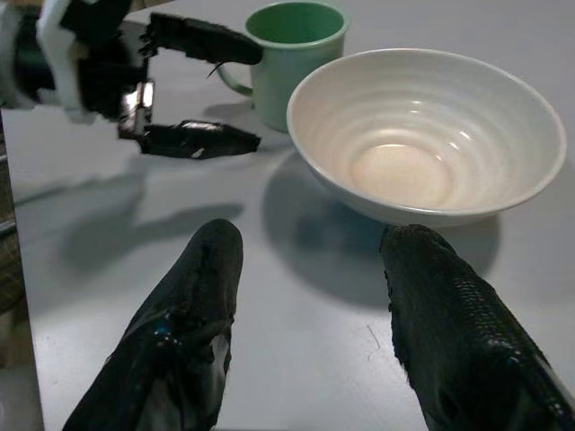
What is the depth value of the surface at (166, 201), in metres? 0.282 m
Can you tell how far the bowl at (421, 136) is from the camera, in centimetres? 28.5 cm
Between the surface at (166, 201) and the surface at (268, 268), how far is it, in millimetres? 102 mm
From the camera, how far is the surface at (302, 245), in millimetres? 249 mm
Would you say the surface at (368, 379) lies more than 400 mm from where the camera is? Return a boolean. false
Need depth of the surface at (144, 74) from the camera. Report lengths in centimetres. 20.9 cm
